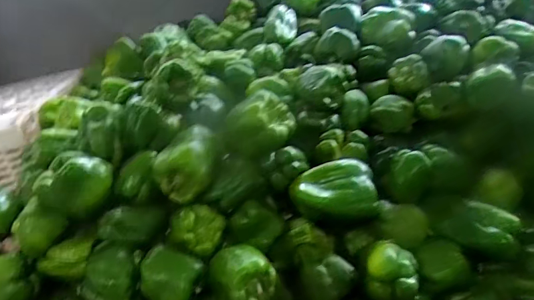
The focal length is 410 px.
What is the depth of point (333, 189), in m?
0.568
